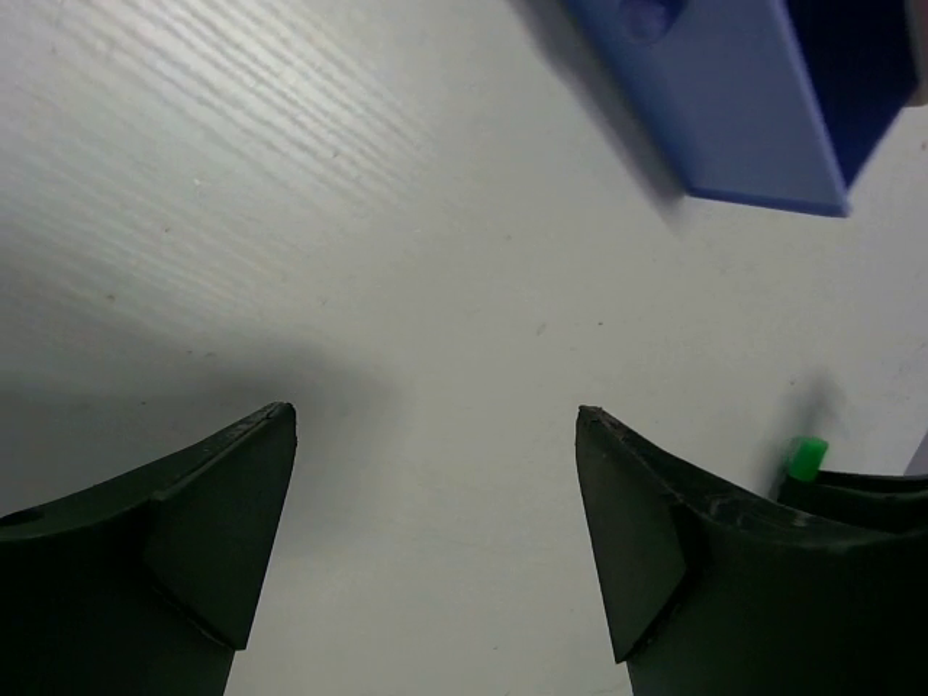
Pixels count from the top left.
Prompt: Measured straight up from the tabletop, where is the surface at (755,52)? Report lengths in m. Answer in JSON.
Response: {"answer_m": 0.066}

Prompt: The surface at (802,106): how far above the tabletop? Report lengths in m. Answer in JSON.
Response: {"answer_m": 0.075}

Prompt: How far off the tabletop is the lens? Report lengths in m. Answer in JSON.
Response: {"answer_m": 0.188}

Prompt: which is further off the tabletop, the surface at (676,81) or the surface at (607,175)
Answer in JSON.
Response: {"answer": "surface at (676,81)"}

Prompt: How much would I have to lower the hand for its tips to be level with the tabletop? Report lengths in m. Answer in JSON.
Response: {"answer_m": 0.074}

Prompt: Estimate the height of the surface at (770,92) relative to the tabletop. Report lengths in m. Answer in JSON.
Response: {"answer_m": 0.066}

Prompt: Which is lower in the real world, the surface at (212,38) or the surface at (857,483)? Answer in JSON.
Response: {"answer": "surface at (212,38)"}

